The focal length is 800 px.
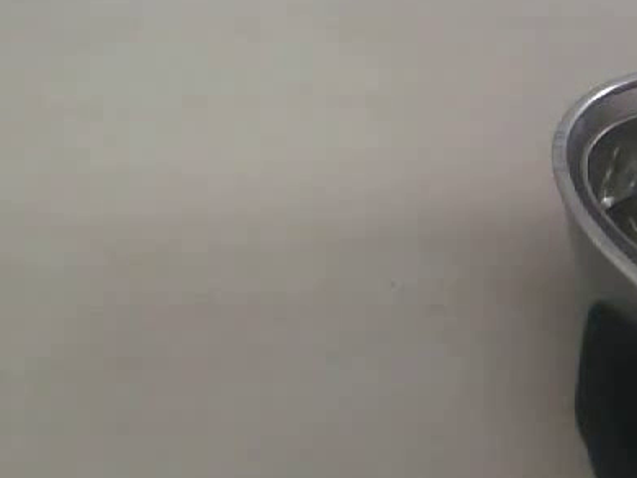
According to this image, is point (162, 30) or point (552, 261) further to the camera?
point (162, 30)

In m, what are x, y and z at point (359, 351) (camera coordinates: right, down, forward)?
(0.017, 0.047, 0.349)

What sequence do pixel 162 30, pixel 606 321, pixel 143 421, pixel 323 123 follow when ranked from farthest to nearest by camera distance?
pixel 162 30 → pixel 323 123 → pixel 143 421 → pixel 606 321

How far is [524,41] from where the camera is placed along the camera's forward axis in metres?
0.593

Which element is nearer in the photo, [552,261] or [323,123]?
[552,261]

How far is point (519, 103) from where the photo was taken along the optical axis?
0.521 meters

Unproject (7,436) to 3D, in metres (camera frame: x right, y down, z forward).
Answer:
(-0.117, 0.074, 0.308)

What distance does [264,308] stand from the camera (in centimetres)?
36.5

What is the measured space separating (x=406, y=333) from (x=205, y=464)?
0.344 feet

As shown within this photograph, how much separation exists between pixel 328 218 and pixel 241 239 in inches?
1.89

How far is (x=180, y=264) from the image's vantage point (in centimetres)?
38.5

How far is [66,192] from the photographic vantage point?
16.74 inches

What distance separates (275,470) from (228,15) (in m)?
0.405

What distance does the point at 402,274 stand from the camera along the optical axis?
0.388m

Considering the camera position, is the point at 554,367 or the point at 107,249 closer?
the point at 554,367

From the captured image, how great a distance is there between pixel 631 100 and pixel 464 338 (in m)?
0.145

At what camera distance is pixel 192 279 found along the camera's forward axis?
37.8 cm

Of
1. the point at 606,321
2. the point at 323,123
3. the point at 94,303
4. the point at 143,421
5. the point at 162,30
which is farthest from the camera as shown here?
the point at 162,30

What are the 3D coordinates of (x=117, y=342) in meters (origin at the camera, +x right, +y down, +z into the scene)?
(-0.086, 0.044, 0.346)

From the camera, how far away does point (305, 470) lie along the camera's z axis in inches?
11.96

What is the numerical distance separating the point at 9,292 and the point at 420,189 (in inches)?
8.52

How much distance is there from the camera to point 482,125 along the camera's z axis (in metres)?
0.497

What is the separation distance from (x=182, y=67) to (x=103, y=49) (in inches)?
2.52
